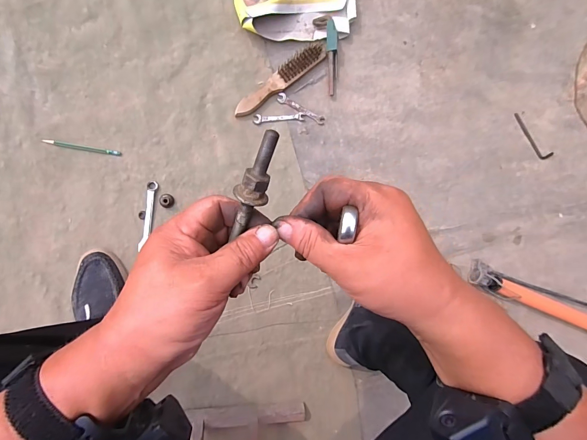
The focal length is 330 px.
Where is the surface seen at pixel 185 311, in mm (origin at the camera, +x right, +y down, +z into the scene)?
(-64, 54, 189)

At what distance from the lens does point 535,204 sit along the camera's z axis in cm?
87.6

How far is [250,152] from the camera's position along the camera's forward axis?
28.59 inches

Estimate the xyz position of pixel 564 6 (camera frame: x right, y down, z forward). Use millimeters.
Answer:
(724, -576, 941)

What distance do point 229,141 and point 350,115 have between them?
29.2 centimetres

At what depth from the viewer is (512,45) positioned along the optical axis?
897 mm

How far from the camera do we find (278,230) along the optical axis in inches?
9.07

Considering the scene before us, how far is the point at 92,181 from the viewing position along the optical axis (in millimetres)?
660

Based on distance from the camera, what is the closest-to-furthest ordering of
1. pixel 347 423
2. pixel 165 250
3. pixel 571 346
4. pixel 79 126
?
pixel 165 250
pixel 79 126
pixel 347 423
pixel 571 346

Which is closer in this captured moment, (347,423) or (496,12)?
(347,423)

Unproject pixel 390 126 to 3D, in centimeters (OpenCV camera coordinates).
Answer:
(22.9, -22.4, 80.5)

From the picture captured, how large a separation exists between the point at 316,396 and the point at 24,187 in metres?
0.75

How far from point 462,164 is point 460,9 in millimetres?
406

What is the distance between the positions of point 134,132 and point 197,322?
614 mm

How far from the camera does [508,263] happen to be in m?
0.84

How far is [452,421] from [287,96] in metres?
0.69

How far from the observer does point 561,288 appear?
2.815 ft

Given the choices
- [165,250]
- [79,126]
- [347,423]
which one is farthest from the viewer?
[347,423]

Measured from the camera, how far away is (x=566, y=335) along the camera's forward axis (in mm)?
820

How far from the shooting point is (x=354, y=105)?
791mm

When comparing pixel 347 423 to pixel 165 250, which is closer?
pixel 165 250

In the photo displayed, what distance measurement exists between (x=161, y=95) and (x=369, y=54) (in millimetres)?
495
